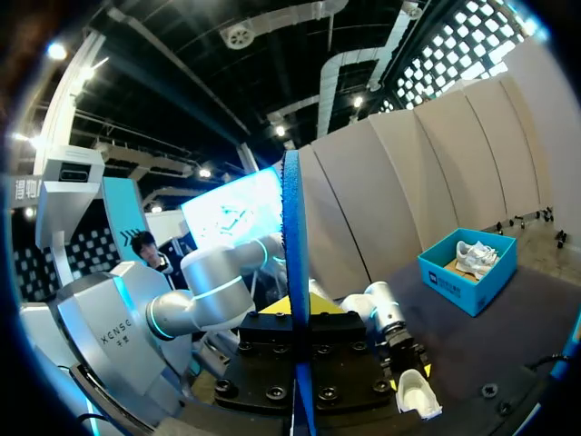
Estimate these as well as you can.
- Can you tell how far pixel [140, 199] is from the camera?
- 77.3 in, roughly.
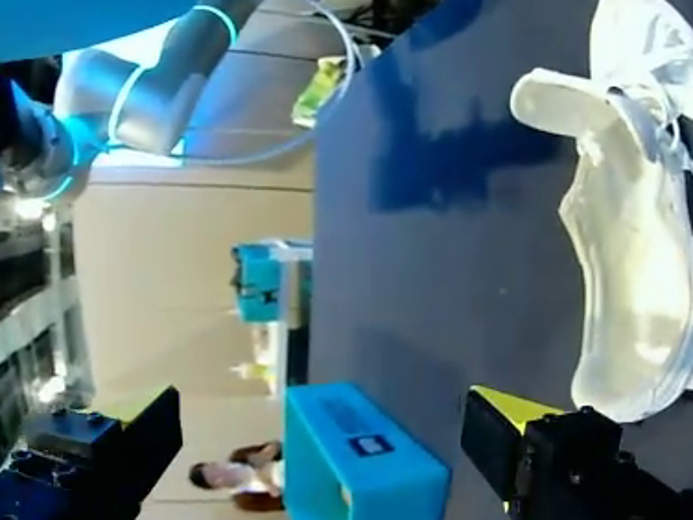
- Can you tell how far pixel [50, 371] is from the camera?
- 189.1 in, roughly.
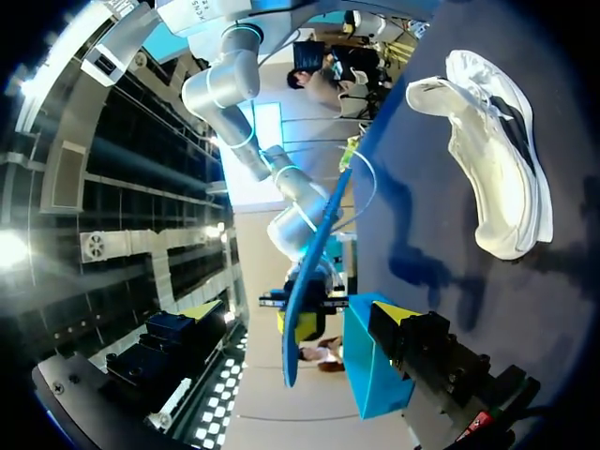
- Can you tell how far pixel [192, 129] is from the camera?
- 193.1 in, roughly.
